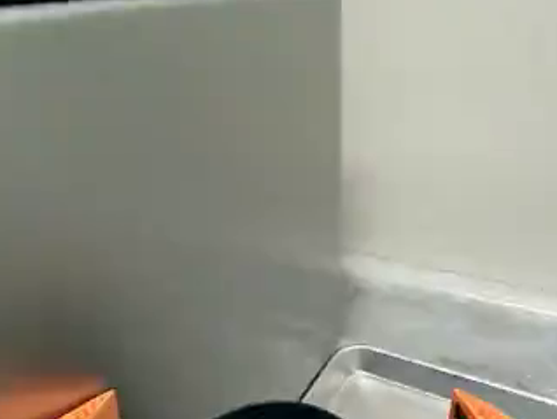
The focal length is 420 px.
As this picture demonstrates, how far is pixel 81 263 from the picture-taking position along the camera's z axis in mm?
154

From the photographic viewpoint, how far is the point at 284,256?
0.279 metres

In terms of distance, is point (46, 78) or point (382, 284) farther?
point (382, 284)

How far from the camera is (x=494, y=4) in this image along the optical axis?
0.314 metres

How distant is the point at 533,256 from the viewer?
0.349m

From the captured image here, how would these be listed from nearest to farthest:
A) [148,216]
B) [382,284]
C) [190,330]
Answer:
[148,216], [190,330], [382,284]

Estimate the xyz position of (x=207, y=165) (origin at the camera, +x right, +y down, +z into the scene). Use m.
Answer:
(-0.033, -0.019, 0.207)

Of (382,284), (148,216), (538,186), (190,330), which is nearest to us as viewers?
(148,216)

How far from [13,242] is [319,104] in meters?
0.208

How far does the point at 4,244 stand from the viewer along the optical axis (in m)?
0.131

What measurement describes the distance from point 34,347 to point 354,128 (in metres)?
0.320

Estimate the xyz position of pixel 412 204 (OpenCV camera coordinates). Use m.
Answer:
(0.121, -0.003, 0.390)

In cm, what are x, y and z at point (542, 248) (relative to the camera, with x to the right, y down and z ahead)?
(21.6, 3.2, 34.3)

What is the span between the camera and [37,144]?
140 millimetres

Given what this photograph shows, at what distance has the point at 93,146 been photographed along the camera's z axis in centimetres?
15.6

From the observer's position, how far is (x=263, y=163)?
24.5 centimetres

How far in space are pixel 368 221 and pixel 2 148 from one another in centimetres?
33.7

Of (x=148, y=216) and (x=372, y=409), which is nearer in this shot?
(x=148, y=216)

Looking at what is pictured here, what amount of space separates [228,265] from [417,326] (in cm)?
24.6

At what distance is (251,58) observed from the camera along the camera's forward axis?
226 millimetres

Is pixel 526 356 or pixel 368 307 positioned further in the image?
pixel 368 307

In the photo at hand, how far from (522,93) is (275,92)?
190mm

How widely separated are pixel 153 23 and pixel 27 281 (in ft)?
0.344
